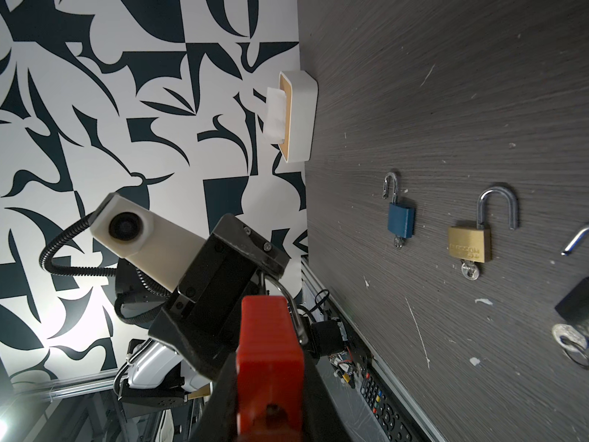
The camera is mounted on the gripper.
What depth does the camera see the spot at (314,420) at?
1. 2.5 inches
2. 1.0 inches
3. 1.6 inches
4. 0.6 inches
1
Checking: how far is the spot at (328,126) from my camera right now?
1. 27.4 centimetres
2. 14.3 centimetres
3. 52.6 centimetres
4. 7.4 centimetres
3
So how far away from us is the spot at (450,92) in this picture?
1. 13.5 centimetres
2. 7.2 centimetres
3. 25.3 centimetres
3
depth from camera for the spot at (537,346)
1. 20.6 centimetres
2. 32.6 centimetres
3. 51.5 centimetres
1
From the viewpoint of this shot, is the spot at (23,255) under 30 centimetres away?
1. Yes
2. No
2
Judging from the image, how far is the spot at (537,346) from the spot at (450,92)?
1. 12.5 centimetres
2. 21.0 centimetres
2
